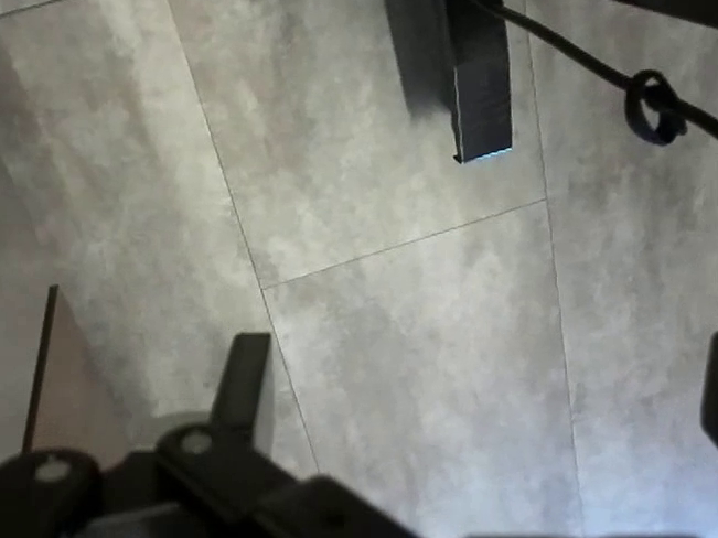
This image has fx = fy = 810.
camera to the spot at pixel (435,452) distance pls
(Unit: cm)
131.9
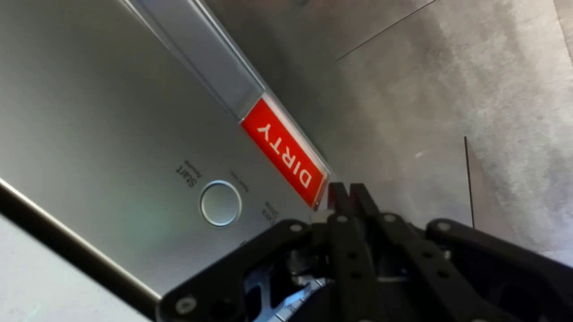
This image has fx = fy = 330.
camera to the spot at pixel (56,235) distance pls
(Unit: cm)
11.6
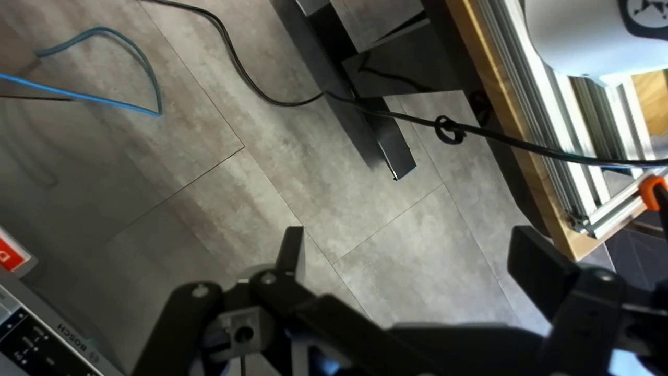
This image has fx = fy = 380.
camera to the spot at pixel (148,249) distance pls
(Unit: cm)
96.7
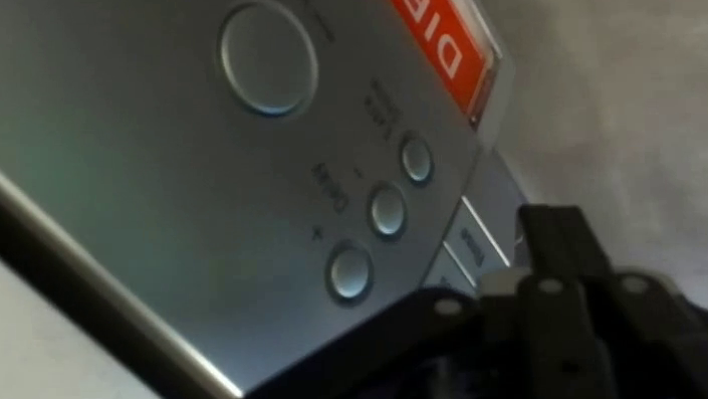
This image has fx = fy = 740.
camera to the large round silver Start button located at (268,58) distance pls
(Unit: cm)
13.6
